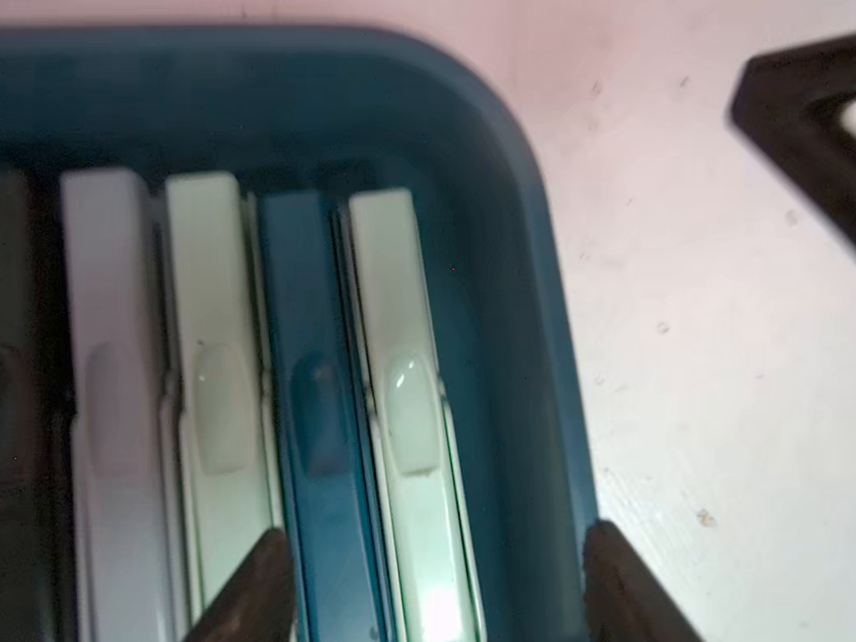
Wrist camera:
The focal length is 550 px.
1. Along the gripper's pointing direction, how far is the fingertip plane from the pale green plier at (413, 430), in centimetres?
7 cm
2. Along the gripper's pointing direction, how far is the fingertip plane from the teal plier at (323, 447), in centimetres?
6 cm
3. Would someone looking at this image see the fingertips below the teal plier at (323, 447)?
Yes
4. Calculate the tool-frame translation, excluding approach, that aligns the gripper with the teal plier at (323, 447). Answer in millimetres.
Left 32 mm, down 38 mm
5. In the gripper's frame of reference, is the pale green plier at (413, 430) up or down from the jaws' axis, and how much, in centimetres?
Down 4 cm
